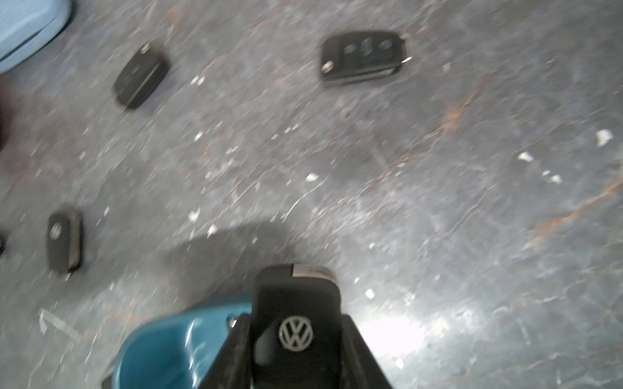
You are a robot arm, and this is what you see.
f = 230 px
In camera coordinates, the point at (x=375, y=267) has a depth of 20.2 cm.
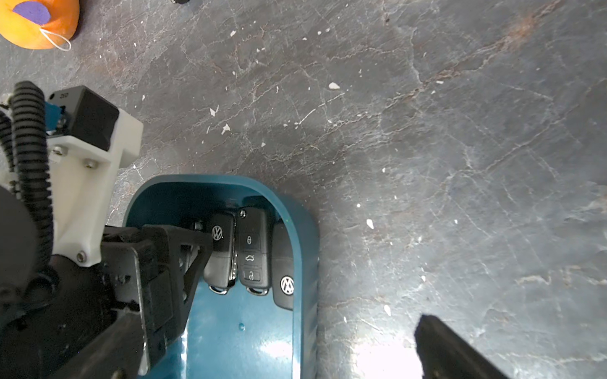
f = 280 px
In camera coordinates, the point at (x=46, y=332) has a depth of 12.1 cm.
